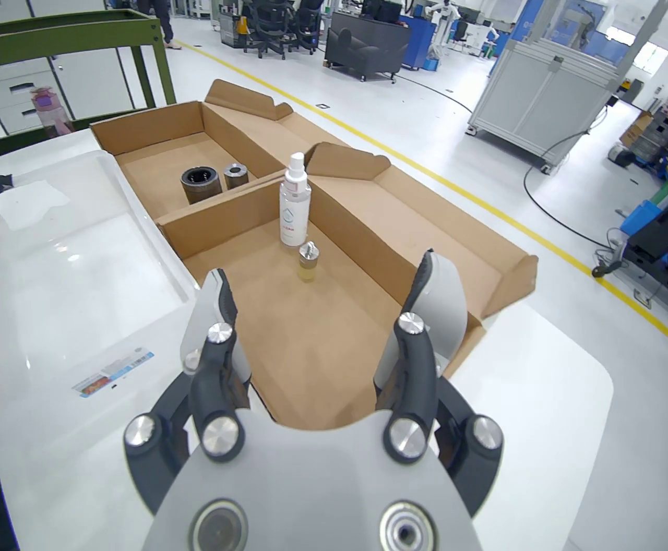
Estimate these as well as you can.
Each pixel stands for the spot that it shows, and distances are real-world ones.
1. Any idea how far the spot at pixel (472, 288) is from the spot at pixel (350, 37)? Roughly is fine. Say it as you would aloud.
Three thousand seven hundred seventy-three millimetres
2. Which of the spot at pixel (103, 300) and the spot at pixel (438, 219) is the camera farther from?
The spot at pixel (438, 219)
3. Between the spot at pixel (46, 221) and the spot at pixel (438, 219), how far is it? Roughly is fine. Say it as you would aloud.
Six hundred fifteen millimetres
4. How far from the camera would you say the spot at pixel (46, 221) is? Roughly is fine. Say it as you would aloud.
Three hundred seventeen millimetres
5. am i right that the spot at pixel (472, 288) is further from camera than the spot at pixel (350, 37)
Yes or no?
No
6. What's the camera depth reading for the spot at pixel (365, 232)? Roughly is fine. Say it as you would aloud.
Three hundred thirty-five millimetres
